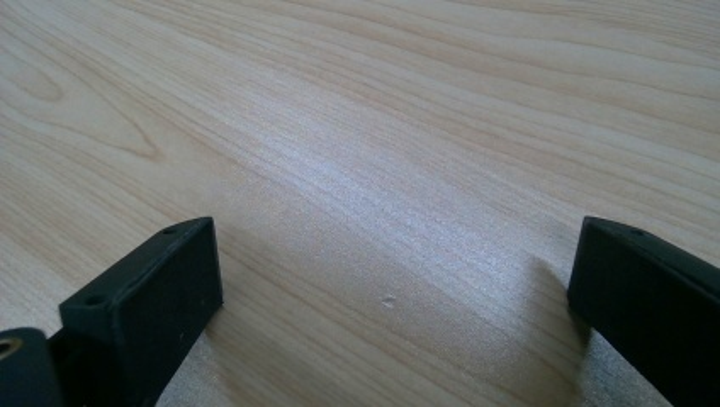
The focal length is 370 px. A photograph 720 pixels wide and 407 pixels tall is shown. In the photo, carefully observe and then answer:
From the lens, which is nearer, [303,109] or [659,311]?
[659,311]

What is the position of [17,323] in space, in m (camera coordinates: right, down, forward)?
(-0.090, 0.032, 0.097)

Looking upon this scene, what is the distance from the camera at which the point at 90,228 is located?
0.108m

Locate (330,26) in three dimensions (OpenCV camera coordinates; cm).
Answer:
(-1.1, -7.1, 14.6)

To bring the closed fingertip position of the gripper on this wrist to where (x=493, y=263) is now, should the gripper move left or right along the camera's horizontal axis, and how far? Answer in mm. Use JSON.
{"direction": "right", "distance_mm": 28}

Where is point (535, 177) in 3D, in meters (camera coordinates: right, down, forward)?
(0.054, -0.008, 0.113)

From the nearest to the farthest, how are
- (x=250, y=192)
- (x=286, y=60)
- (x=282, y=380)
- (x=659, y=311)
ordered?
(x=659, y=311)
(x=282, y=380)
(x=250, y=192)
(x=286, y=60)

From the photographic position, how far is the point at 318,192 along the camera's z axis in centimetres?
11.2

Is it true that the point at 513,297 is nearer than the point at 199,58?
Yes

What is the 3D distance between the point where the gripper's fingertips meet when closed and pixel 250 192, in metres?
0.044

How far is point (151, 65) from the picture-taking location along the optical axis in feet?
0.453

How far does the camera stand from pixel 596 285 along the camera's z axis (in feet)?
0.253

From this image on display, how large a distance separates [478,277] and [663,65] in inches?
4.37

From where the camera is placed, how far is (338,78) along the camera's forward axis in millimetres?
133

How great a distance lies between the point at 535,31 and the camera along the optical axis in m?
0.143

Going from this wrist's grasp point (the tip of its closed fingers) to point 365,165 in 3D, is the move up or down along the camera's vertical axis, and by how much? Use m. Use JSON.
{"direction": "up", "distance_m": 0.021}

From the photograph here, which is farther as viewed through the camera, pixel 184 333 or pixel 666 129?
pixel 666 129

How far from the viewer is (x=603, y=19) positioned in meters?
0.145

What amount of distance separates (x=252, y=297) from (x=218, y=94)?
75mm

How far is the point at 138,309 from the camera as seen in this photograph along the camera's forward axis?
0.190 ft

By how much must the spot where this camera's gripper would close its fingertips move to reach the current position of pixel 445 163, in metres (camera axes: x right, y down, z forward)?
(0.018, -0.021, 0.003)

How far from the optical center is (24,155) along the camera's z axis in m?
0.121

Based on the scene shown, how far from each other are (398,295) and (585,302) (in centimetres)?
4.3

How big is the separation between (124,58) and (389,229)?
12.2cm

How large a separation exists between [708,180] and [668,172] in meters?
0.011

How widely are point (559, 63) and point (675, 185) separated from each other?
0.056m

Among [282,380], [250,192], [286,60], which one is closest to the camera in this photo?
[282,380]
